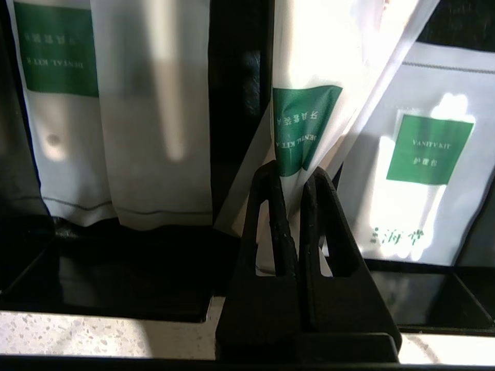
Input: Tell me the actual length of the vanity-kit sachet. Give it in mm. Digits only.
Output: 95
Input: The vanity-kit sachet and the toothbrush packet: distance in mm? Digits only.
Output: 56
